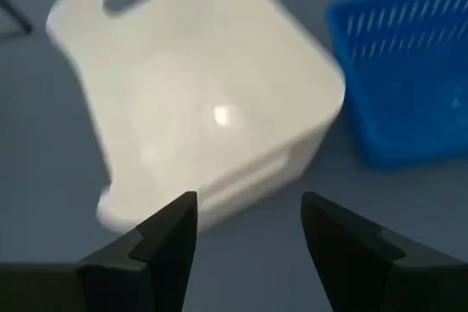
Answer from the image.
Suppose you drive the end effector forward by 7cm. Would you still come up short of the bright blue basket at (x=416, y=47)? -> yes
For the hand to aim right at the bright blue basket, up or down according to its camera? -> In the picture, up.
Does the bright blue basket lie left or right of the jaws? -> right
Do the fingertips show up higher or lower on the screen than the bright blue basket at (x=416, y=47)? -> The fingertips are lower in the image.
